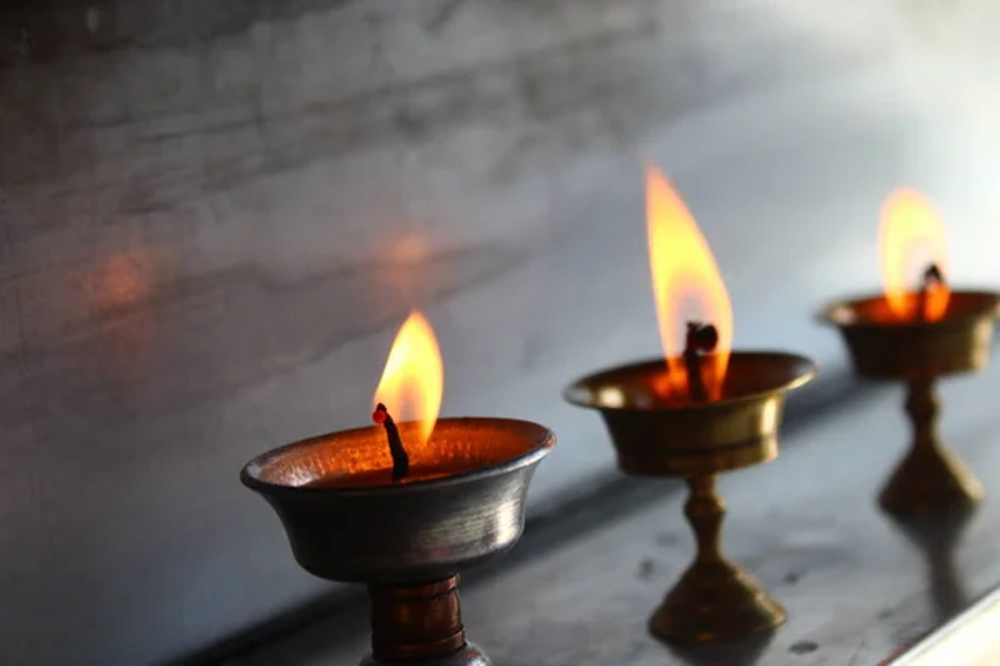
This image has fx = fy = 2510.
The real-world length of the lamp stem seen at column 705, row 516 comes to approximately two centimetres.
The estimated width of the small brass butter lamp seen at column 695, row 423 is six centimetres.
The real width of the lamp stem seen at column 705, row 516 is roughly one centimetre.
